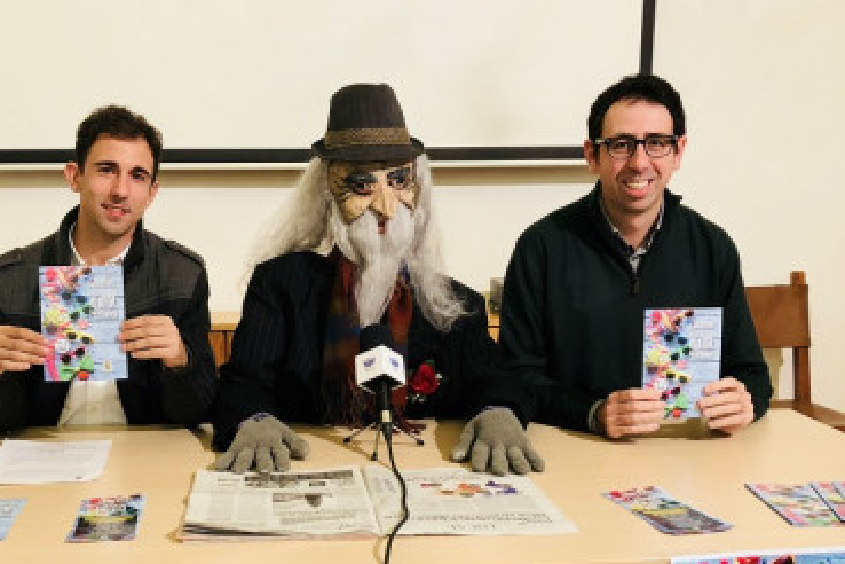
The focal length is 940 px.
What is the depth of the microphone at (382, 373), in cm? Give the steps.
Opposite edges: (365, 327), (381, 422)
Actual size across the view ≈ 16.6 cm
Size in pixels = √((381 − 365)² + (422 − 327)²) = 96 px
Distance = focal length × actual size ÷ size in pixels = 940 × 16.6 ÷ 96 = 162.5 cm
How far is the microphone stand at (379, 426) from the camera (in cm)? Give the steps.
Opposite edges: (342, 440), (425, 440)
Actual size across the view ≈ 14.4 cm
Size in pixels = 425 − 342 = 83 px
Distance = focal length × actual size ÷ size in pixels = 940 × 14.4 ÷ 83 = 163.1 cm
